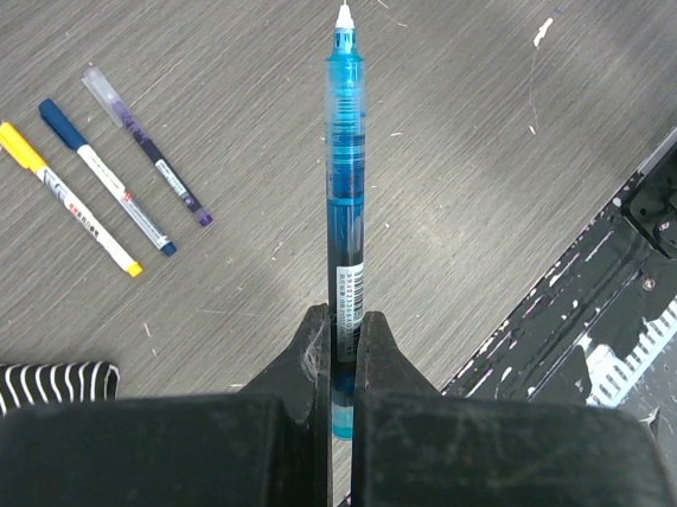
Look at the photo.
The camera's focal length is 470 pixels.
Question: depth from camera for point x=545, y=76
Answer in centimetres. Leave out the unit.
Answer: 41.1

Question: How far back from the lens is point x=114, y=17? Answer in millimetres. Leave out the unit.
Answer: 356

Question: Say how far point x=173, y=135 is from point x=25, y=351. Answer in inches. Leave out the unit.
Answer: 7.4

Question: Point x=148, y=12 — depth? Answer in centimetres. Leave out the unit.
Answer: 36.0

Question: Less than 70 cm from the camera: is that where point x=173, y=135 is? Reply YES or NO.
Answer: YES

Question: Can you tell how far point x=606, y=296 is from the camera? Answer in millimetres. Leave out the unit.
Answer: 405

